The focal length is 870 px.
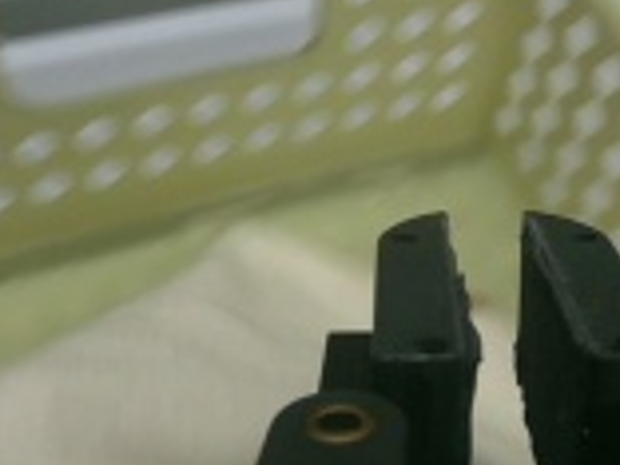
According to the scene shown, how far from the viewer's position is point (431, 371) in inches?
2.99

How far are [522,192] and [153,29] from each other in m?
0.14

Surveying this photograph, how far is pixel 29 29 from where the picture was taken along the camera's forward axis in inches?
8.14

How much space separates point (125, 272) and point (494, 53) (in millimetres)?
126

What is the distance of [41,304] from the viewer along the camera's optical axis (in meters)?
0.25

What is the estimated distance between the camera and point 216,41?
308 mm

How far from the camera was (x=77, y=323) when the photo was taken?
244 millimetres

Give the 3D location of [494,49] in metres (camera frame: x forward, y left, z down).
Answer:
(0.255, -0.056, -0.055)

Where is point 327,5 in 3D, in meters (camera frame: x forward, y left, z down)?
(0.227, -0.005, -0.059)

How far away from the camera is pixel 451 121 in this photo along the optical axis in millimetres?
275

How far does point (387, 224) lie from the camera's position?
0.872ft

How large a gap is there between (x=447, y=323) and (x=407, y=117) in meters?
0.19

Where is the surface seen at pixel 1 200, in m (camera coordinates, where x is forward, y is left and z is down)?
(0.244, 0.082, -0.009)

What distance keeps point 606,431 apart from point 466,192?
20.2cm

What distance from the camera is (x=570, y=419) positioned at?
0.08 meters

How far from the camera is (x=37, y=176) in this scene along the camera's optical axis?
0.24 metres

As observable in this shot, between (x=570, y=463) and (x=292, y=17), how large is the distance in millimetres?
262
